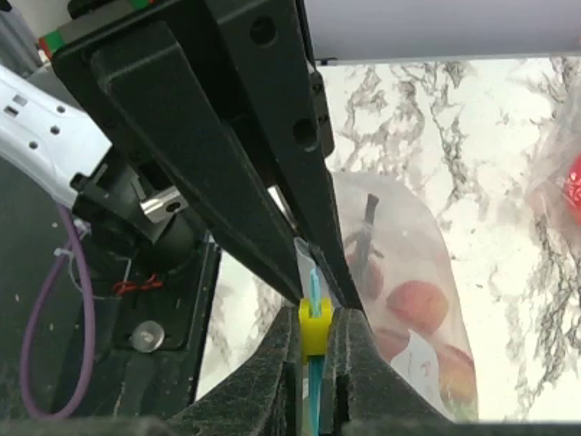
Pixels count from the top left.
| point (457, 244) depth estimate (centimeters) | 50.8 |
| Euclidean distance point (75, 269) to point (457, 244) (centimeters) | 37.1 |
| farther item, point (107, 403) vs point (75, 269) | point (75, 269) |
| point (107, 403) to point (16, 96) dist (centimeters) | 25.8 |
